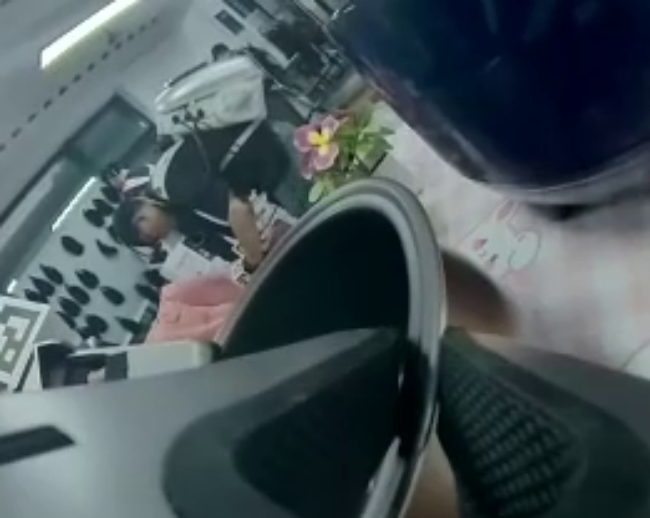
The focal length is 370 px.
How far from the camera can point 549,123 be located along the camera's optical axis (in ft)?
0.44

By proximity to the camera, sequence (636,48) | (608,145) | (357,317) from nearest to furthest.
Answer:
(636,48) < (608,145) < (357,317)

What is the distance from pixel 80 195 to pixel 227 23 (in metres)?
2.83

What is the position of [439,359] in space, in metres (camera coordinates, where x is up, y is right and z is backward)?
(-0.030, 0.032, -0.109)

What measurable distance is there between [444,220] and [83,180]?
15.550ft

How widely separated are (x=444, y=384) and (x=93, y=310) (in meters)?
4.58

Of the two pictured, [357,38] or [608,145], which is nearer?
[608,145]

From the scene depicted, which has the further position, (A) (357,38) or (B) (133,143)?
(B) (133,143)

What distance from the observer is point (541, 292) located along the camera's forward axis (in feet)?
0.78

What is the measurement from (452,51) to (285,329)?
170mm

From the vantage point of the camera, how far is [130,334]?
4078 millimetres

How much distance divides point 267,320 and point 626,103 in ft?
0.69

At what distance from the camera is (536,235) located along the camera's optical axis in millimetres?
263

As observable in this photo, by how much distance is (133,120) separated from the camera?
4.41 meters

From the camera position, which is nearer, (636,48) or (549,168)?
(636,48)

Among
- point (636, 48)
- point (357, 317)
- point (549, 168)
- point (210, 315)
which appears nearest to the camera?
point (636, 48)

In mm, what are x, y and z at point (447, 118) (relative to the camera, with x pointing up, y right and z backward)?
(69, 59, -171)

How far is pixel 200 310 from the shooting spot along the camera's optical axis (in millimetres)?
1747

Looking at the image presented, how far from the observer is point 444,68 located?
0.14 m

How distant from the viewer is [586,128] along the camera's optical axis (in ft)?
0.41

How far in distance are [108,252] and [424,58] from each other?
460.7cm

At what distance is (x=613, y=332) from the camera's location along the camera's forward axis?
0.18 m

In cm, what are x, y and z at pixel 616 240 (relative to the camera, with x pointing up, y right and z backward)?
(0.2, 18.5, -20.0)
